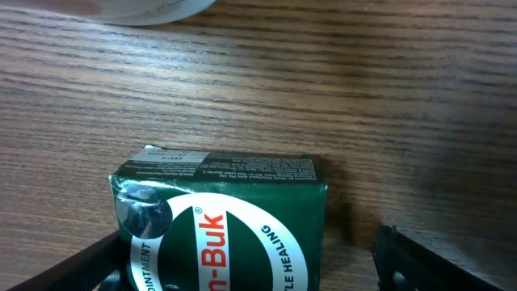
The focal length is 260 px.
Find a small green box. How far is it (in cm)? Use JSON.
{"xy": [221, 210], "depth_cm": 7.5}
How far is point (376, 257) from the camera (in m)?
0.094
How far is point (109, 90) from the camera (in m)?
0.095
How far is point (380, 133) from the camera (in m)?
0.087
